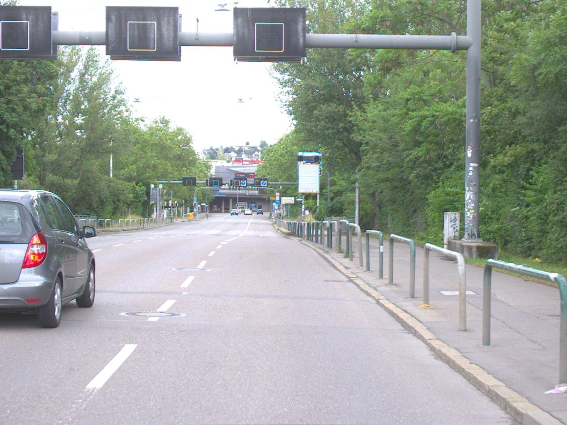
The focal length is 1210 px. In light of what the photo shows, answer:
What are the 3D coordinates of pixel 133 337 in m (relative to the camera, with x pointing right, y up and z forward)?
(-1.63, -1.35, 13.21)

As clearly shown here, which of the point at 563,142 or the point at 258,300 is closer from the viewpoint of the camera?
the point at 258,300

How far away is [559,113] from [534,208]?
5.13m

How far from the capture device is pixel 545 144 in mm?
30932

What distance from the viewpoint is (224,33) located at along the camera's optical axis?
3057 centimetres

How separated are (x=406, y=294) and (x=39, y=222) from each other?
814 cm

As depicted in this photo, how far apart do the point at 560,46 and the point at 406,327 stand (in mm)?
9335

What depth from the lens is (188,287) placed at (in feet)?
67.8

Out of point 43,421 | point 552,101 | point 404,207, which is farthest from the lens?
point 404,207

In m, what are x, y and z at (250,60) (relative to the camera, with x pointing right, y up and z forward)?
(-0.85, 3.84, 30.93)

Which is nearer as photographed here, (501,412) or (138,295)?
(501,412)

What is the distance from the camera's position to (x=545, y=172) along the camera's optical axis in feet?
99.3

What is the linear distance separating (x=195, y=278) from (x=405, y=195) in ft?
134

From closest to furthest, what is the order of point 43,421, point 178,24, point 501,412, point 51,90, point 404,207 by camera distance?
1. point 43,421
2. point 501,412
3. point 178,24
4. point 51,90
5. point 404,207

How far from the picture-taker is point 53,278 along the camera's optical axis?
12802mm

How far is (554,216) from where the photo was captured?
27.5 m

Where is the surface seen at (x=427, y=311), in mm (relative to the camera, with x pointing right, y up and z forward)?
(1950, -1325, 16440)

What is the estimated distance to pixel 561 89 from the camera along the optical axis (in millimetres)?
25729

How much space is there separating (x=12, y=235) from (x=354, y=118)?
60.5 m

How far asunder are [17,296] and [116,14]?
1845cm

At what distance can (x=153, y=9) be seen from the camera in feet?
98.5

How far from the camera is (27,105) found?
61.0 m
